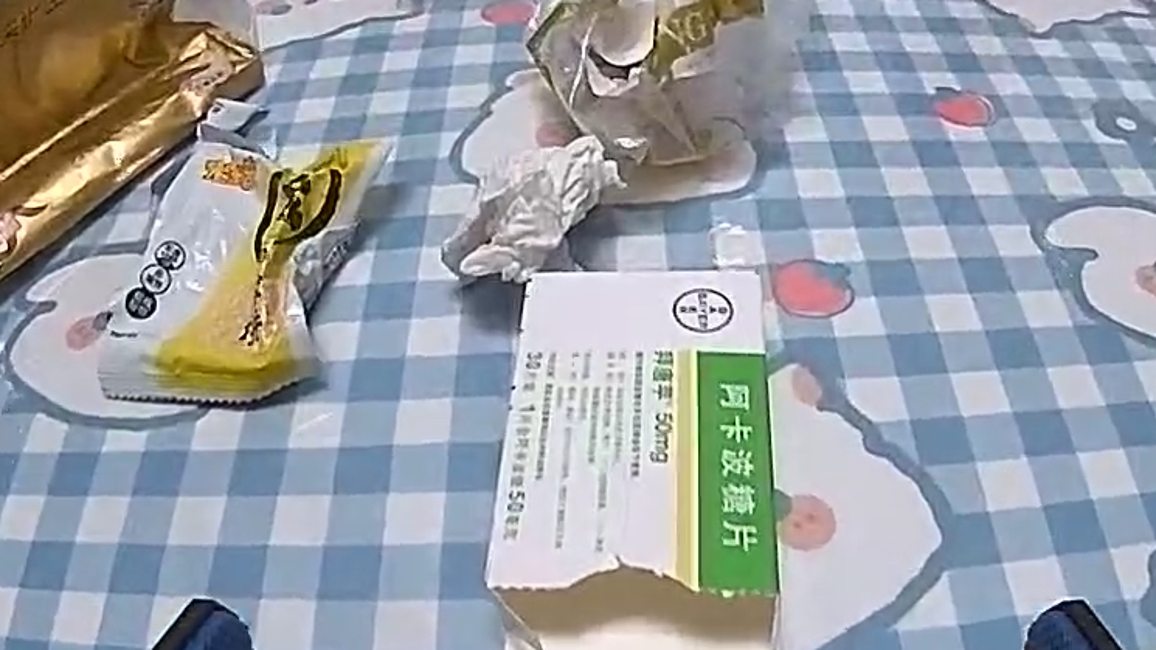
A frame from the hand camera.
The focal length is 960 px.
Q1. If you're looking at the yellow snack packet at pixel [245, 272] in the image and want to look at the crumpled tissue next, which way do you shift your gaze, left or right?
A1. Right

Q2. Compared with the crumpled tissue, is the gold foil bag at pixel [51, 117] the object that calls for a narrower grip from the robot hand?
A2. No

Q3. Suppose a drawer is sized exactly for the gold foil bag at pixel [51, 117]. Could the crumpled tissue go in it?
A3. Yes

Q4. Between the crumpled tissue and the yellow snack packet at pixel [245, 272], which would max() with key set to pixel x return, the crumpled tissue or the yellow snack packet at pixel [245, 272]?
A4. The crumpled tissue

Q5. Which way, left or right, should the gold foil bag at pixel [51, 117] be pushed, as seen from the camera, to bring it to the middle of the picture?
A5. Right

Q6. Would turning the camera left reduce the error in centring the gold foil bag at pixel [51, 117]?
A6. Yes

